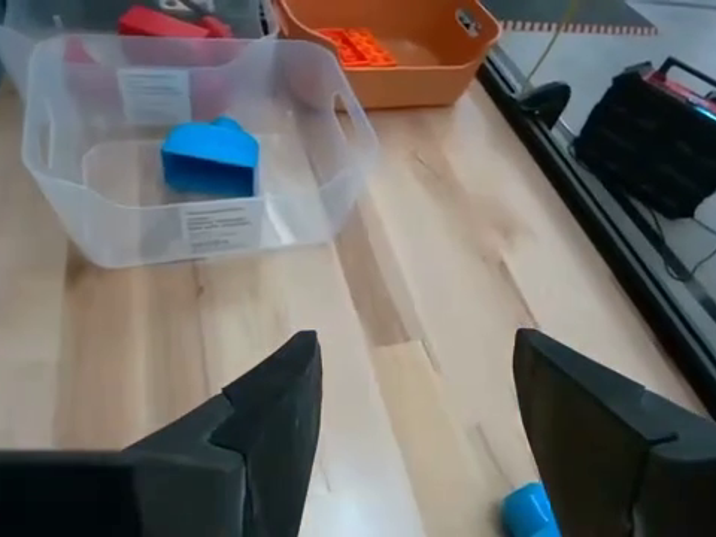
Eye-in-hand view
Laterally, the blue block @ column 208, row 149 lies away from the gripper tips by 120 mm to the left.
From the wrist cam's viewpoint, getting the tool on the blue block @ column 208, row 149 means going up.
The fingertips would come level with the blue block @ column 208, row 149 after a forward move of 245 mm.
